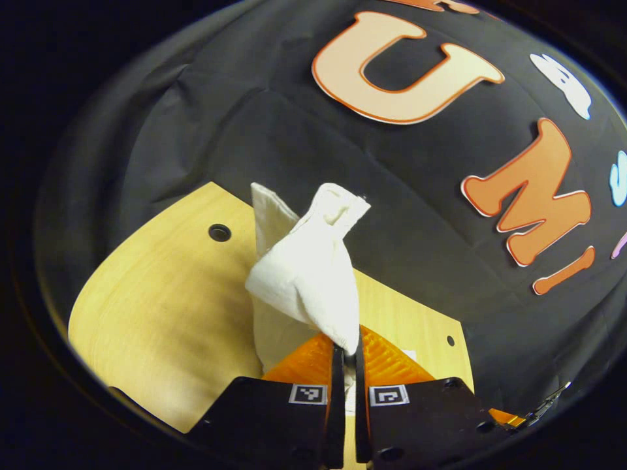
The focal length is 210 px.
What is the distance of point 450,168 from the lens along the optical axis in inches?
11.77

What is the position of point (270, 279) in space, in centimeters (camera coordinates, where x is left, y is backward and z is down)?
(2.5, -11.5, 2.8)

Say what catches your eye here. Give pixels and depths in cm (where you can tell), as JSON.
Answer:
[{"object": "tabletop", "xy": [219, 232], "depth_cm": 48.7}, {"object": "wooden table", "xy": [160, 294]}, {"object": "white trousers", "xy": [307, 274], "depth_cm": 11.3}]

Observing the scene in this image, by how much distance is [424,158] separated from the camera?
0.31 meters

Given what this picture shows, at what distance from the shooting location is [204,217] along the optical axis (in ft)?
1.61

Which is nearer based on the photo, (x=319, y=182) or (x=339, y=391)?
(x=339, y=391)

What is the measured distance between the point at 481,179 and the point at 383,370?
399 mm

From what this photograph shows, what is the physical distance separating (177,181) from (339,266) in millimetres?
568

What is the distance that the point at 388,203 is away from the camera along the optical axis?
0.41m

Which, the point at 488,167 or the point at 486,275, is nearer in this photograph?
the point at 488,167

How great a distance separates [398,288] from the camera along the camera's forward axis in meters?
0.61

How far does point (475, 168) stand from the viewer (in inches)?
10.88

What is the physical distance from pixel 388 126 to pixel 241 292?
457mm

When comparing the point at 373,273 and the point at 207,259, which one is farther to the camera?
the point at 373,273

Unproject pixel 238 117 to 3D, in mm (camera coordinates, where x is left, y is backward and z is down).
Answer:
(184, -384, -299)

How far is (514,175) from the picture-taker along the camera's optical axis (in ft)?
0.79

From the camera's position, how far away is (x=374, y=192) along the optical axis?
1.322ft

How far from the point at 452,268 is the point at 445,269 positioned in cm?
2.1
